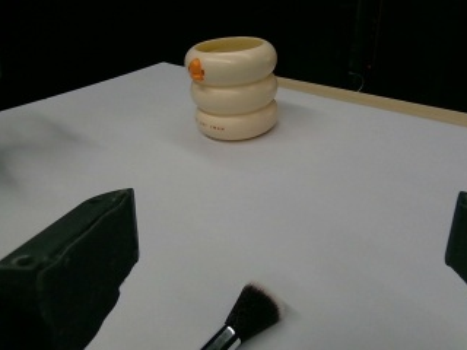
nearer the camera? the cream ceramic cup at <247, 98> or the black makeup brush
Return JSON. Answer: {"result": "black makeup brush"}
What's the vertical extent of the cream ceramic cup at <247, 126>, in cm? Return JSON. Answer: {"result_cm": 2.8}
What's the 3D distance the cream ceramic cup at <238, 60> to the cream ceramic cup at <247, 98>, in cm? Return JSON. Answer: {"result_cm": 4.1}
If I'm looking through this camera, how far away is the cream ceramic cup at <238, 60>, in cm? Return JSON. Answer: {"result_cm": 31.8}
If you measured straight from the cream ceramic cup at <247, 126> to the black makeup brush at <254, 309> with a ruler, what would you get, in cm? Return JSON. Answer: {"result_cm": 22.2}
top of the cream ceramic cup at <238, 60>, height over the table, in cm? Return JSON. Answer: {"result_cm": 9.9}
